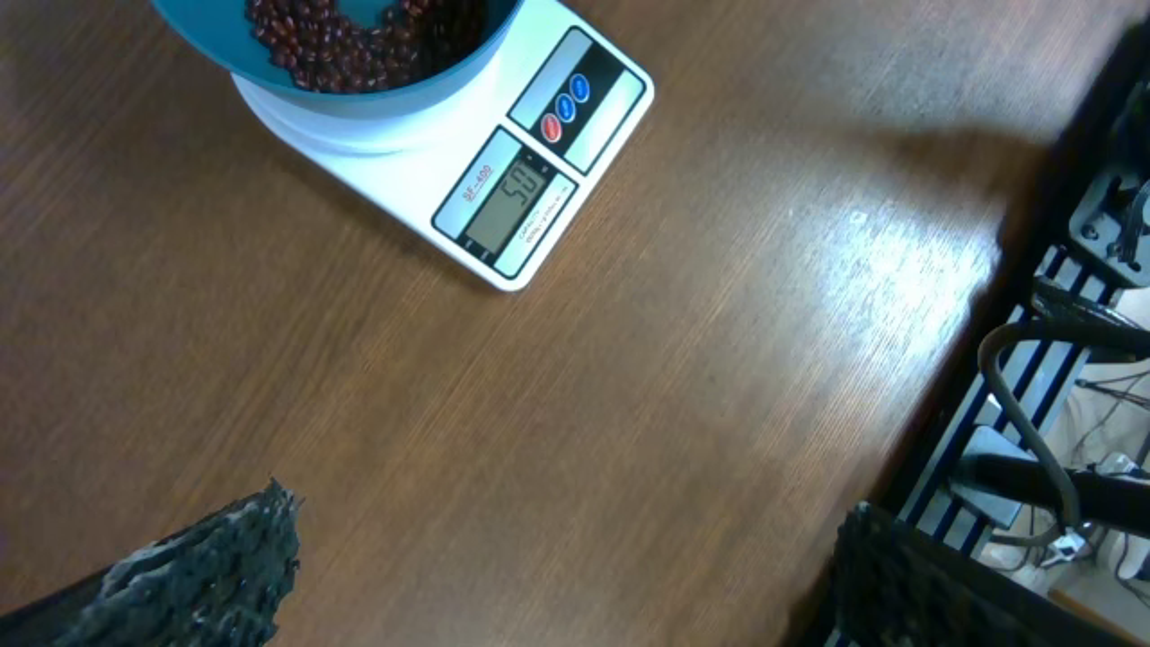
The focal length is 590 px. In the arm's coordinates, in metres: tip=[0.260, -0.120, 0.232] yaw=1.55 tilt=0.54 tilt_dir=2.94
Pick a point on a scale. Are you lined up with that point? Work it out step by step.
Scale: pixel (480, 168)
Spot straight below the gripper: (529, 413)
Error right in the image ~ -0.029 m
Error up in the image ~ 0.135 m
Image right, in the arm's axes = (cos(yaw), sin(yaw)) = (cos(1.55), sin(1.55)) = (0.021, 1.000)
Image up, in the arm's axes = (-sin(yaw), cos(yaw)) = (-1.000, 0.021)
Move = error right * image right + error up * image up = -0.029 * (0.021, 1.000) + 0.135 * (-1.000, 0.021) = (-0.136, -0.026) m
New position = tip + move = (0.260, -0.120) + (-0.136, -0.026) = (0.124, -0.146) m
Length of the move = sqrt((-0.136)**2 + (-0.026)**2) = 0.138 m
Lined up (within 0.02 m)? 0.138 >= 0.02, so no
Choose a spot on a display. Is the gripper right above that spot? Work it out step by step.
Display: pixel (516, 191)
Spot straight below the gripper: (529, 413)
Error right in the image ~ -0.010 m
Error up in the image ~ 0.124 m
Image right, in the arm's axes = (cos(yaw), sin(yaw)) = (cos(1.55), sin(1.55)) = (0.021, 1.000)
Image up, in the arm's axes = (-sin(yaw), cos(yaw)) = (-1.000, 0.021)
Move = error right * image right + error up * image up = -0.010 * (0.021, 1.000) + 0.124 * (-1.000, 0.021) = (-0.124, -0.007) m
New position = tip + move = (0.260, -0.120) + (-0.124, -0.007) = (0.136, -0.127) m
Length of the move = sqrt((-0.124)**2 + (-0.007)**2) = 0.124 m
Lined up (within 0.02 m)? 0.124 >= 0.02, so no
